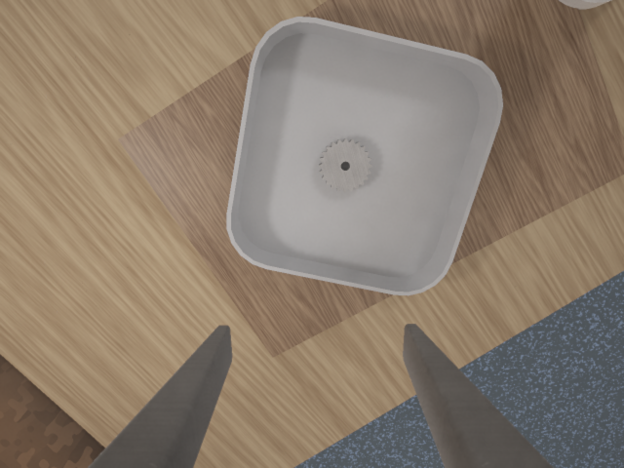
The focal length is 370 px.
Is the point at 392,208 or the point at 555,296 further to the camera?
the point at 555,296

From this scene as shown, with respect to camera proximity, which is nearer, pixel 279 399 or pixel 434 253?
pixel 434 253

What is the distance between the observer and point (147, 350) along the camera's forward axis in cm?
45.4

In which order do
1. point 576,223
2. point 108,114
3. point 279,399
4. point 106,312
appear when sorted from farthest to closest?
point 279,399
point 106,312
point 576,223
point 108,114

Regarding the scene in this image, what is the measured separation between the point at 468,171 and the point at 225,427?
428 millimetres

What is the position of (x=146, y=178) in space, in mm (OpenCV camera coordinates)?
(-175, -58, 394)

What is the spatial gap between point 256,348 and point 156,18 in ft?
1.205

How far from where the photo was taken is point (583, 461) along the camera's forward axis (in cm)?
150.0

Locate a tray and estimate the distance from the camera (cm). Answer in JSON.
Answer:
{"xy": [405, 136], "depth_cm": 37.9}

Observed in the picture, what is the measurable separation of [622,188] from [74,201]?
58.9 cm

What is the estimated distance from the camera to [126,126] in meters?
0.382

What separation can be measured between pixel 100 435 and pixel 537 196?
1.992 feet

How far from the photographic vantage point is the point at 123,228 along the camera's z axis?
0.412m

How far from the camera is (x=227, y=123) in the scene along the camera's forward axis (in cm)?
37.9

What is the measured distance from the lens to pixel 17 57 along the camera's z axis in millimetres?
364

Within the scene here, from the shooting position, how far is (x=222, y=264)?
42.1 centimetres

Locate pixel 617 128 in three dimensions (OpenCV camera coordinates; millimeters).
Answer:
(311, -108, 380)

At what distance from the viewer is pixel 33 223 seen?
0.411 meters
